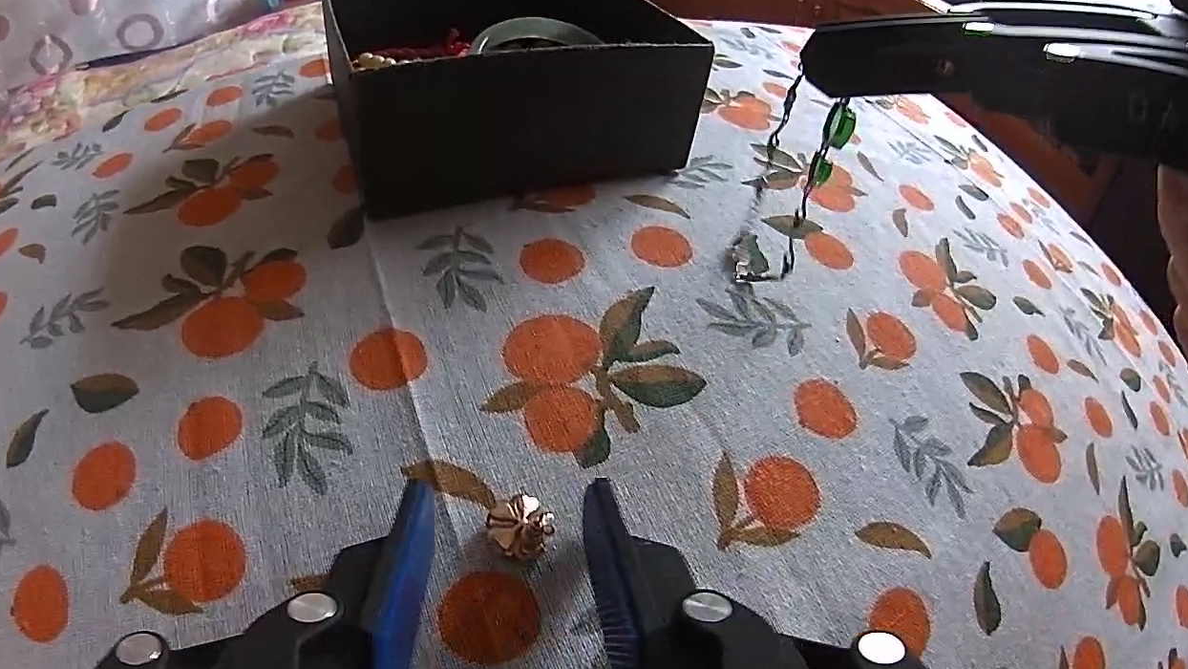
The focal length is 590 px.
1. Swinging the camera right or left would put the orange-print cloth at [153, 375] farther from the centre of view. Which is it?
right
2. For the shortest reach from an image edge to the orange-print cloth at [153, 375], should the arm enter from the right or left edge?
left
